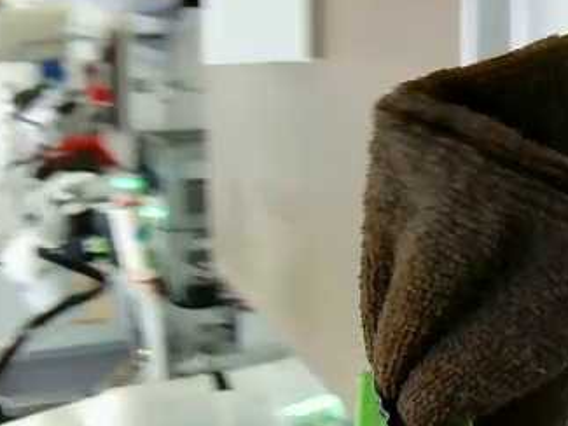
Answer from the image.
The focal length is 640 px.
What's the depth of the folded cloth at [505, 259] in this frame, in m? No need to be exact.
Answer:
0.11 m
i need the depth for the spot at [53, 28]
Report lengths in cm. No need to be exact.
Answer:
538 cm
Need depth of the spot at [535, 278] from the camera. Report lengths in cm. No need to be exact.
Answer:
11 cm
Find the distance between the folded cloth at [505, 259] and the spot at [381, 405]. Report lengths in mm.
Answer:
38 mm
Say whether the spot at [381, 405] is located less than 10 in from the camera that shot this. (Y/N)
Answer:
Y
